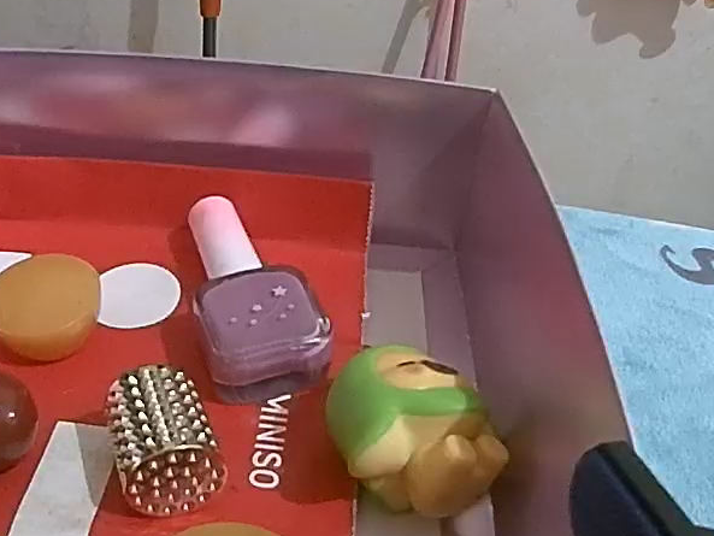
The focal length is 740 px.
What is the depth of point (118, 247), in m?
0.26
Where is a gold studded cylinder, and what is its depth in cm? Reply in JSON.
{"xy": [171, 466], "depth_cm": 16.4}
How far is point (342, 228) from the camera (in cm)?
25.7
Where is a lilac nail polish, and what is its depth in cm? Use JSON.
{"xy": [264, 325], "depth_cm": 20.6}
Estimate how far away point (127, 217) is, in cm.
26.8
